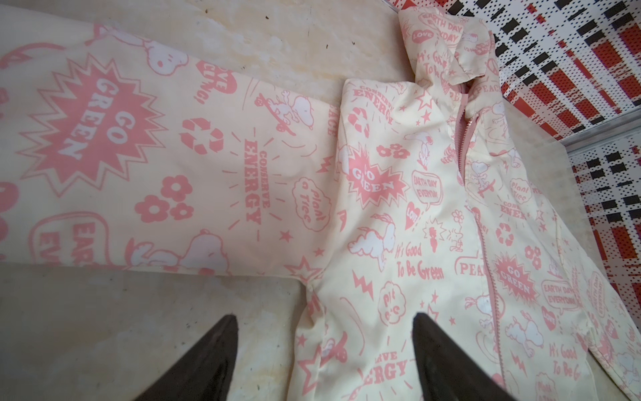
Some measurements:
If I drew a straight line from point x=270, y=66 to point x=249, y=119, how long would it be? (in inches)
2.6 inches.
I want to know how far point x=249, y=119 is from the camera. (in inches)
7.5 inches.
Answer this for the image: point x=288, y=280 closer to the camera than point x=430, y=372? (yes/no)
No.
